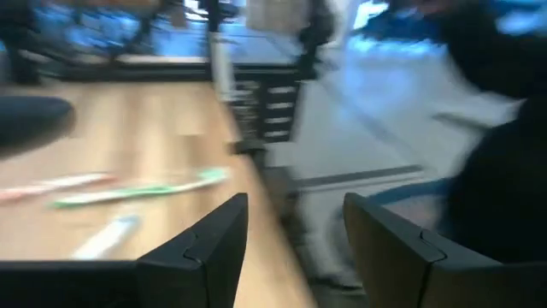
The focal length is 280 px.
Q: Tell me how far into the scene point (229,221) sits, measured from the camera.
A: Roughly 3.1 in.
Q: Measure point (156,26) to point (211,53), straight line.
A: I'd say 4.6 in.
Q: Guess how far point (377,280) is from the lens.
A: Looks like 3.1 in.
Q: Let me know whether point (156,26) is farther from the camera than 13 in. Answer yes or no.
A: yes
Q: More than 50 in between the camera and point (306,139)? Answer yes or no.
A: yes
